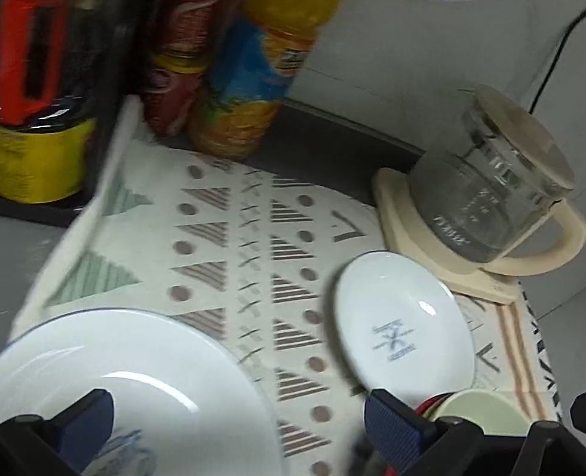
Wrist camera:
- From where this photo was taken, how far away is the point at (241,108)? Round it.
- 41 cm
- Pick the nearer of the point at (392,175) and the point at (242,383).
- The point at (242,383)
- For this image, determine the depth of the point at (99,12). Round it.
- 24 cm
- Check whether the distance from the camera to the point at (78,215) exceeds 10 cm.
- Yes
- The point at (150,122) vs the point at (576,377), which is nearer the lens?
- The point at (150,122)
